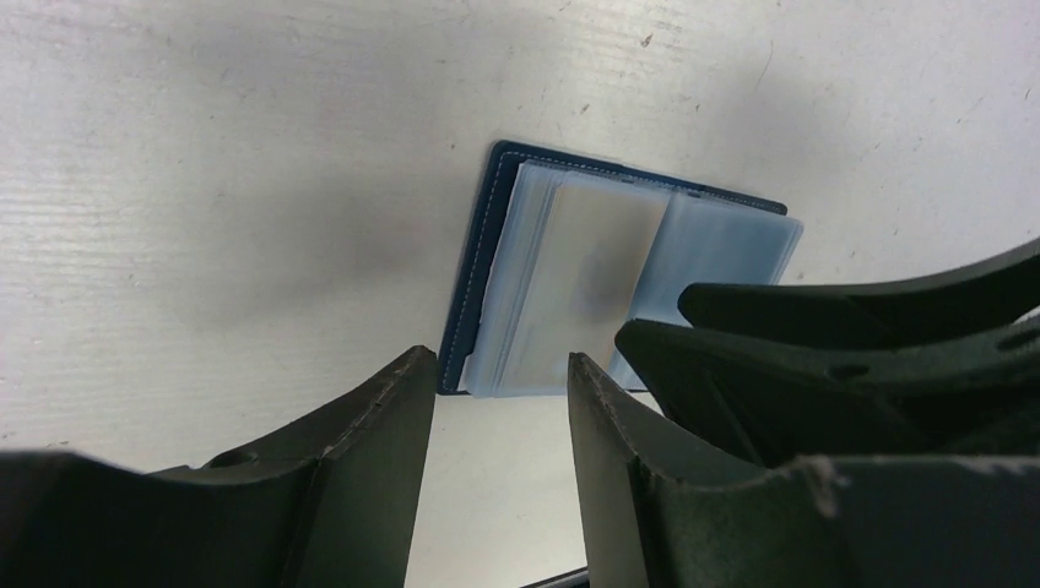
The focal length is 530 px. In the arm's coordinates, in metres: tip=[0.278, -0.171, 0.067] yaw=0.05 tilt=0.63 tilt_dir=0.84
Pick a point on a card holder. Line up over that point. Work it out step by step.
Card holder: pixel (579, 241)
Going straight down, the gripper lands at: (431, 283)
Offset right in the image: about 0.058 m
Offset up in the image: about 0.010 m
Image right, in the arm's axes = (cos(yaw), sin(yaw)) = (cos(0.05), sin(0.05)) = (0.999, 0.050)
Image up, in the arm's axes = (-sin(yaw), cos(yaw)) = (-0.050, 0.999)
Move = offset right * image right + offset up * image up = 0.058 * (0.999, 0.050) + 0.010 * (-0.050, 0.999) = (0.057, 0.013) m
New position = tip + move = (0.278, -0.171) + (0.057, 0.013) = (0.335, -0.158) m
Distance to move = sqrt(0.057^2 + 0.013^2) = 0.058 m
Lined up before moving (within 0.02 m)? 0.058 >= 0.02, so no
